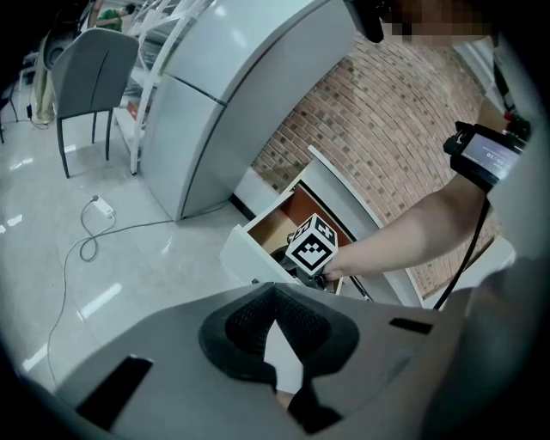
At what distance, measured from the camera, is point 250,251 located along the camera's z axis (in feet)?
0.675

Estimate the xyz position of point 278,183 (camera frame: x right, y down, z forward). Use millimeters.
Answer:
(33, -288, 990)

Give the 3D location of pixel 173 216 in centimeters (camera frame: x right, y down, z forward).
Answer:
(-57.6, -2.4, 63.7)

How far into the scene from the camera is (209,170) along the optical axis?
601mm

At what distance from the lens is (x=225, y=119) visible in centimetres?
40.9

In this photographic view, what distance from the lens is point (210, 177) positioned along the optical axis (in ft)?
2.173

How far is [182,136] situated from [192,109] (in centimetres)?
11.4

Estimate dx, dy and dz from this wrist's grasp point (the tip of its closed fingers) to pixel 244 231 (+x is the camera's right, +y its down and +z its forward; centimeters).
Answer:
(-5.4, -3.5, 9.1)

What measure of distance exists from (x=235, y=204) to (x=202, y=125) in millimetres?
801

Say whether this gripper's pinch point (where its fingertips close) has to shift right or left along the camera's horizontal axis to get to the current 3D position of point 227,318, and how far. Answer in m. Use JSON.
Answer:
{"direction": "left", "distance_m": 0.030}

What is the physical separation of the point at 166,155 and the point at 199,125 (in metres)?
0.283

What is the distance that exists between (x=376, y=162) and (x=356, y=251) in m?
0.813

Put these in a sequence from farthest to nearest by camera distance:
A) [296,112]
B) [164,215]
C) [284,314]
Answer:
[296,112], [164,215], [284,314]

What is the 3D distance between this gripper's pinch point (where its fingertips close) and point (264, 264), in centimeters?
10.1

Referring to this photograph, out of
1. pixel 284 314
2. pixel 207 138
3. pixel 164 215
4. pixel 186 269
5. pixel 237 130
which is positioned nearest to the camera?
pixel 284 314

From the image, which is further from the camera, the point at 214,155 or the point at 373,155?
the point at 373,155

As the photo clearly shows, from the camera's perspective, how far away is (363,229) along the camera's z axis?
1.143ft

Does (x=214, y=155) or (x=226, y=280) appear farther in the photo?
(x=226, y=280)

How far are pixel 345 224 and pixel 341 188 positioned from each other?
4.76 inches

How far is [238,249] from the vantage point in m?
0.223

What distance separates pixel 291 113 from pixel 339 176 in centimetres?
78.1

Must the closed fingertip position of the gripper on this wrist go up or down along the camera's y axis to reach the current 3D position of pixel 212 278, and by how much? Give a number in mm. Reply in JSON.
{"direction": "down", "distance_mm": 265}

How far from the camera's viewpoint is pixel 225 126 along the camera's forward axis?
0.445 m

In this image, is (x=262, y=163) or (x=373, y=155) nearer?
(x=373, y=155)

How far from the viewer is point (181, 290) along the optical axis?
497 mm

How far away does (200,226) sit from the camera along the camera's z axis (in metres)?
0.794

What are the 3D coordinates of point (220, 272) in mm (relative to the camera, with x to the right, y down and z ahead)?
(-308, 305, 690)
